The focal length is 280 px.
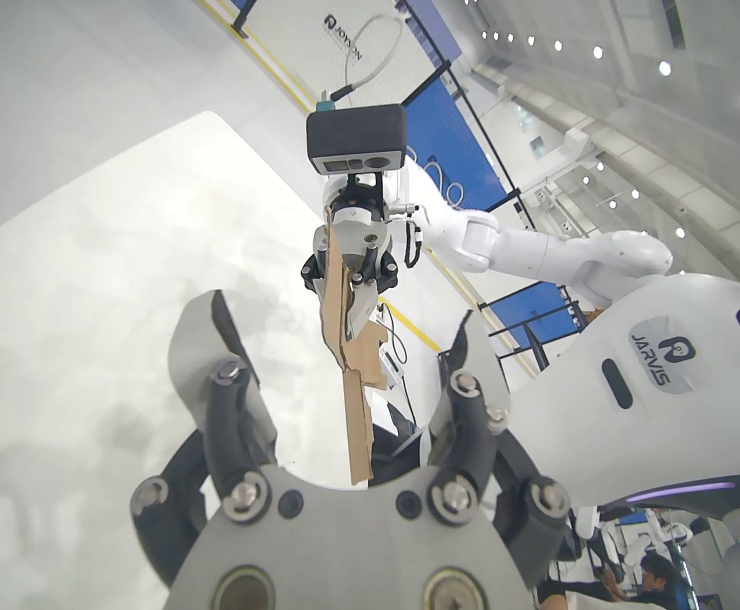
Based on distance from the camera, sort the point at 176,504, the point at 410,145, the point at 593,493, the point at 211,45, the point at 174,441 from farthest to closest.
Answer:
the point at 410,145, the point at 211,45, the point at 593,493, the point at 174,441, the point at 176,504

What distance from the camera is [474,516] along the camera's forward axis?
5.5cm

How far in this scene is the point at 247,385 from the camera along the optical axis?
0.276ft

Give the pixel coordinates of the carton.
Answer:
[358,416]

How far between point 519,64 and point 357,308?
7644 millimetres

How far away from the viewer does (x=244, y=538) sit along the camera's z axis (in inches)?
1.99

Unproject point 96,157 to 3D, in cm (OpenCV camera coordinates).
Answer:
(-94.3, -56.2, 94.3)

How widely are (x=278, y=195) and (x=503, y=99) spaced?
6414 mm

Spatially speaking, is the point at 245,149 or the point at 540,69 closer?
the point at 245,149

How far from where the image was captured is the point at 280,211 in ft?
2.018

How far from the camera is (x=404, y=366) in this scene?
1.956 metres

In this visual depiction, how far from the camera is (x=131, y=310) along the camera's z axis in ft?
1.025

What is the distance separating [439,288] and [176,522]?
3364mm

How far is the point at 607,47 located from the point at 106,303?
6.245m

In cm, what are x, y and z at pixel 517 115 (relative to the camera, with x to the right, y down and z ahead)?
(304.2, -359.9, 488.8)

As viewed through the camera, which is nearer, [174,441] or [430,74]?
[174,441]

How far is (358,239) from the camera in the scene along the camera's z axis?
0.798ft

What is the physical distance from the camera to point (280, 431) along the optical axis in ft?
1.309
